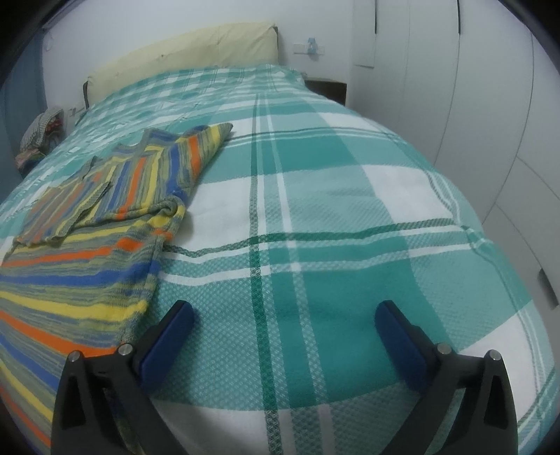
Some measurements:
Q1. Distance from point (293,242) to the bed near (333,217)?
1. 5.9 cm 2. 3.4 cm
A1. 2

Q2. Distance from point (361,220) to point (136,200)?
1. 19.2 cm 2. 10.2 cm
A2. 1

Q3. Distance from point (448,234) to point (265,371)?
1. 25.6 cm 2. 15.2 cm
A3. 2

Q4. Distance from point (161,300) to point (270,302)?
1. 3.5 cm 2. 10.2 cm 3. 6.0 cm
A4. 3

